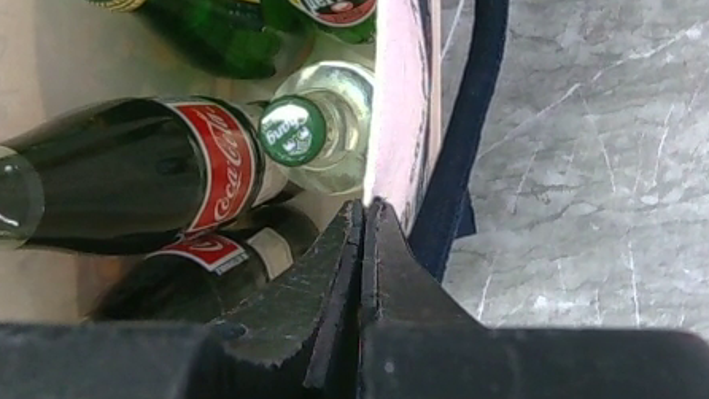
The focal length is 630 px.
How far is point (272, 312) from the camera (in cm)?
8.1
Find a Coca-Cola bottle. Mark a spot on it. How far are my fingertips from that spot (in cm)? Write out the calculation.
Where the fingertips would meet: at (368, 216), depth ≈ 14.9 cm
Coca-Cola bottle: at (124, 175), depth ≈ 21.3 cm
Ahead = object depth − fingertip depth = 21.3 − 14.9 = 6.4 cm
Right of the fingertips ≈ -8.6 cm
Down from the fingertips ≈ -0.6 cm
Straight-line distance = √(ahead² + right² + down²) = √(6.4² + (-8.6)² + (-0.6)²) = 10.7 cm
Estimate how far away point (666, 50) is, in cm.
37.0
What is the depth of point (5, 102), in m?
0.245
